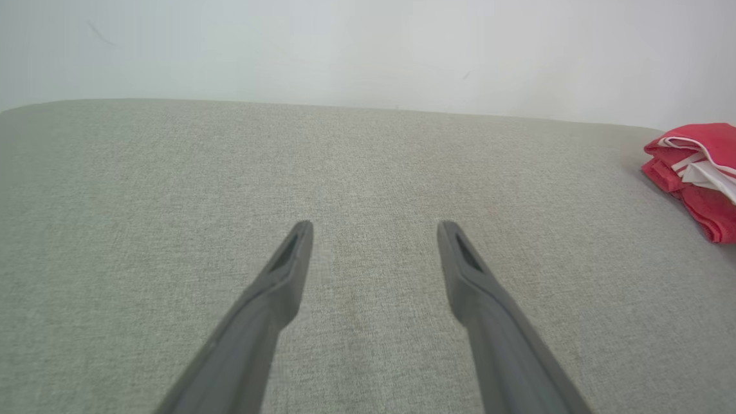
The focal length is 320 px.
The range from the camera to the spot at pixel (316, 20) is 18.0 in.
From the spot at pixel (614, 382) to the spot at pixel (289, 371) it is 7.5 in.
The actual distance between the spot at pixel (316, 20) and the spot at pixel (552, 108) is close to 20.0 in.
When the spot at pixel (289, 371) and the spot at pixel (633, 157) are compared by distance to the camera, the closer is the spot at pixel (289, 371).
The spot at pixel (614, 382) is at a depth of 7.2 in.
The spot at pixel (86, 103) appears at a camera distance of 13.2 in.
Looking at the spot at pixel (411, 278) and the spot at pixel (552, 108), the one further back is the spot at pixel (552, 108).
